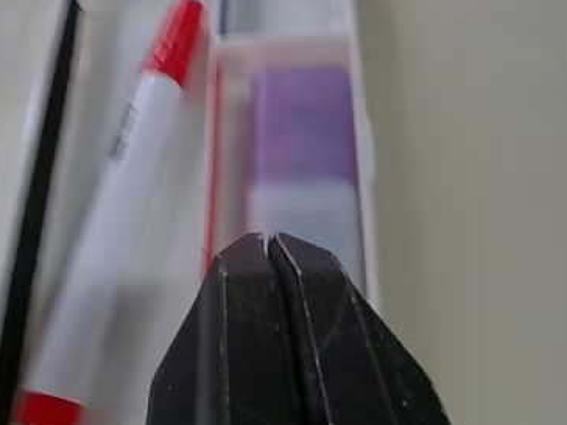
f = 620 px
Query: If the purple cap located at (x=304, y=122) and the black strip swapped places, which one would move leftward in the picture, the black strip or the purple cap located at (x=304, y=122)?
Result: the purple cap
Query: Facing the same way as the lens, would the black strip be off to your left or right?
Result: left
